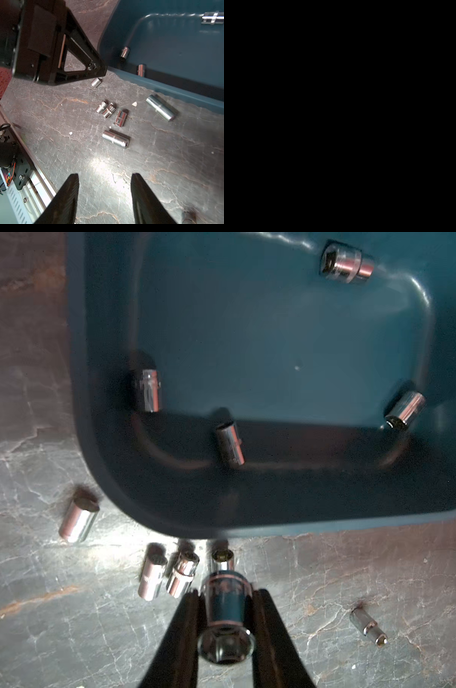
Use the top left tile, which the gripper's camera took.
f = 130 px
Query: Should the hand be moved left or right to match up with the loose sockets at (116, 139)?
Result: Right
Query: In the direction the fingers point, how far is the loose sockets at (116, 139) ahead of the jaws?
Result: About 11.4 centimetres
